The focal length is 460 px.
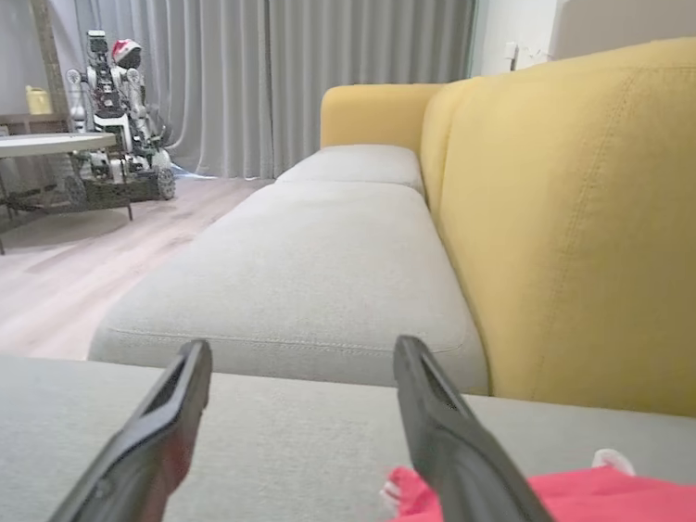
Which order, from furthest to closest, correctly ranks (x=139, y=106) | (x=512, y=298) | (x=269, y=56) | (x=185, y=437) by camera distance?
(x=269, y=56) → (x=139, y=106) → (x=512, y=298) → (x=185, y=437)

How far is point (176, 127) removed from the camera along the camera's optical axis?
371.1 centimetres

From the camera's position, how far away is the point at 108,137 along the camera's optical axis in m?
2.14

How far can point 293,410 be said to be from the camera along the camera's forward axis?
0.39 metres

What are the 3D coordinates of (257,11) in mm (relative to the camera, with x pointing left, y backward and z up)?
(669, -3373, 1839)

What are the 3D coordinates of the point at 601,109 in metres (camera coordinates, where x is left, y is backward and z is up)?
(-0.236, -0.460, 0.141)

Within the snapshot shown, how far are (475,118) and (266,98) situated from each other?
2831 millimetres

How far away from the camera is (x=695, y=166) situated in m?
0.42

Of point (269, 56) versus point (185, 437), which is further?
point (269, 56)

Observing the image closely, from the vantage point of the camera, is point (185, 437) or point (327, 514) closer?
point (185, 437)

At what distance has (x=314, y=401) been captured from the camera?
399 millimetres

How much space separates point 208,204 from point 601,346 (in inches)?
101.48

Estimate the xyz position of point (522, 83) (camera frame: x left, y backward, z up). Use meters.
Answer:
(-0.275, -0.772, 0.281)

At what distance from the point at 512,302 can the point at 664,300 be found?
154 millimetres

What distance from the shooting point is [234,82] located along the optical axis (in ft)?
11.63

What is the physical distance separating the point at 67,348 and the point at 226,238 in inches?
26.03

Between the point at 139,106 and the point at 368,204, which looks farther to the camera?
the point at 139,106

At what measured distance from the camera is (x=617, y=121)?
44.5 cm

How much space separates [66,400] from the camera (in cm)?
38.2

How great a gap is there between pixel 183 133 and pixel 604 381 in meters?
3.80

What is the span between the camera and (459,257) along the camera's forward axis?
0.95m

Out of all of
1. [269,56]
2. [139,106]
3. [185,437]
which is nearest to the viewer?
[185,437]

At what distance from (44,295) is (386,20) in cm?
287.0
